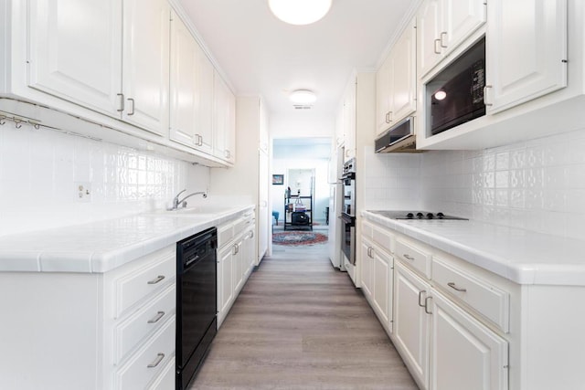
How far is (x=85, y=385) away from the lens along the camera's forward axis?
83 cm

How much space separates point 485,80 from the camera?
1.22 m

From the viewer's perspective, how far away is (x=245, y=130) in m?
3.62

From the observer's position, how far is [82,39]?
3.56 ft

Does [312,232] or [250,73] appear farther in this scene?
[312,232]

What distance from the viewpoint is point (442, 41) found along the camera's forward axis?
4.96 ft

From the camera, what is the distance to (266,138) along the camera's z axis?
4223 mm

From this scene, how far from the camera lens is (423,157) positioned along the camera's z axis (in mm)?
2666

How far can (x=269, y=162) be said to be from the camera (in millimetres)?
4430

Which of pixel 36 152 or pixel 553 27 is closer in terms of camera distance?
pixel 553 27

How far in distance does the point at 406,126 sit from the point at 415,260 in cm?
104

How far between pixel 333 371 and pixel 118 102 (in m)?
1.87

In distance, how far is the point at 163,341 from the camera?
115 cm

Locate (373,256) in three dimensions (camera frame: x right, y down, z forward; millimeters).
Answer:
(685, 518, 2289)

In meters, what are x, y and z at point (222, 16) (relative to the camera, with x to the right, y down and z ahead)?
(-0.52, -1.33, 2.03)

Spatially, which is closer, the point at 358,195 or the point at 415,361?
the point at 415,361

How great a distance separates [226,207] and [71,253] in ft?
7.30

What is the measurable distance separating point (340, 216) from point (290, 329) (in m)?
1.72

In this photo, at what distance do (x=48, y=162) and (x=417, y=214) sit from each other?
7.76ft

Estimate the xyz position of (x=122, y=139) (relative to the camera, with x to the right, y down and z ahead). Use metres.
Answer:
(-0.99, -0.32, 1.57)

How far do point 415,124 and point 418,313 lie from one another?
124cm

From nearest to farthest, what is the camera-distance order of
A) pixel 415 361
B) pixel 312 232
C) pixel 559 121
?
1. pixel 559 121
2. pixel 415 361
3. pixel 312 232

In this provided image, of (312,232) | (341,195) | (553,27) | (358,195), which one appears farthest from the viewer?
(312,232)
